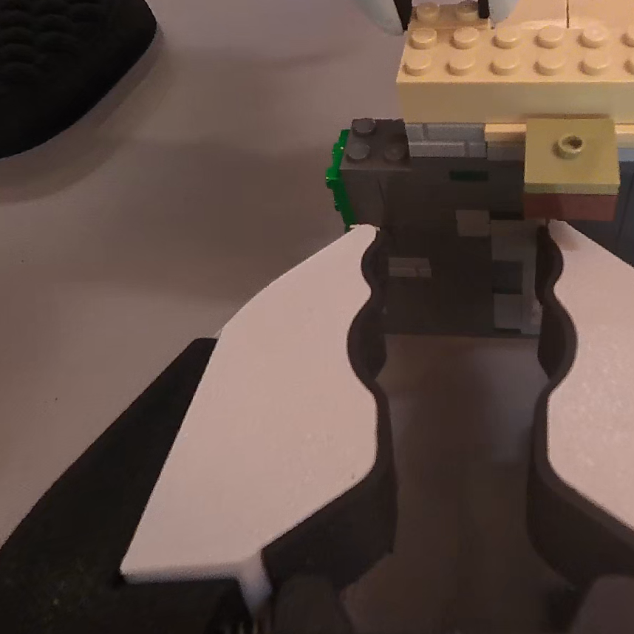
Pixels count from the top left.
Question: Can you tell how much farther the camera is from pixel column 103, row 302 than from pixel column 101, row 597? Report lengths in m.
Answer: 0.161

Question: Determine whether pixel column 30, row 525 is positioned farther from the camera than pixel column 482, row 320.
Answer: No

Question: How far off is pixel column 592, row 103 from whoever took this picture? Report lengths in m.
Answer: 0.096

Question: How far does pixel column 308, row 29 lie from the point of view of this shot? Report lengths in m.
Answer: 0.291

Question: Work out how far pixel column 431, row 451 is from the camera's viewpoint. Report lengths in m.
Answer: 0.167

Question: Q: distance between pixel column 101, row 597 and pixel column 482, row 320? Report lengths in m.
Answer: 0.126

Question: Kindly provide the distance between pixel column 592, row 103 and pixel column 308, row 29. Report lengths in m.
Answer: 0.226

